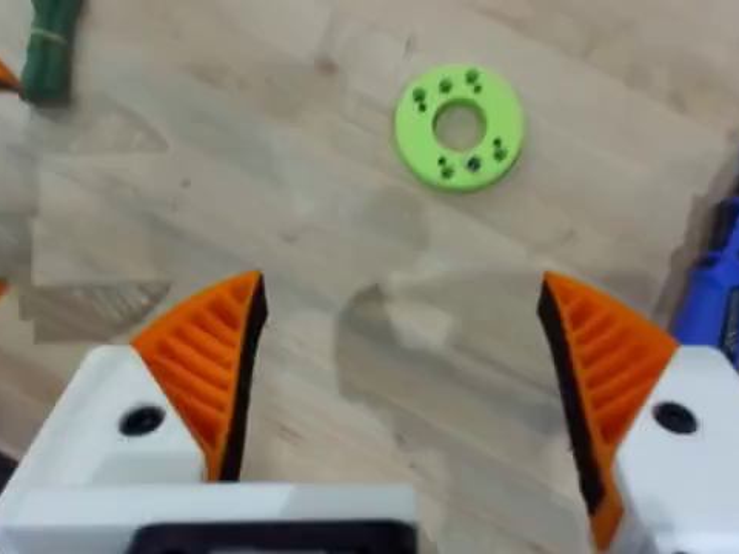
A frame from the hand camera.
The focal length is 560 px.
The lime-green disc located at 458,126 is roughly 8.8 cm across.
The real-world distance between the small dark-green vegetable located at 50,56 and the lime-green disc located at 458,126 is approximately 29.3 cm.
